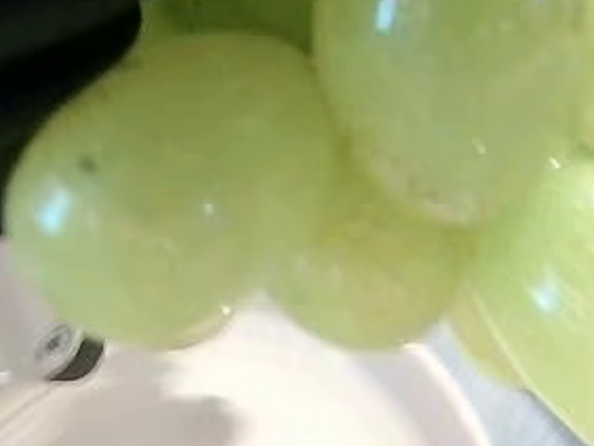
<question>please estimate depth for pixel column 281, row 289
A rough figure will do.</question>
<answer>approximately 8 centimetres</answer>
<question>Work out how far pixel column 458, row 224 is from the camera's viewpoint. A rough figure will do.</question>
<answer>approximately 7 centimetres</answer>
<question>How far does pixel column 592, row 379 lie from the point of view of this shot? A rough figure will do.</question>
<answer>approximately 7 centimetres</answer>
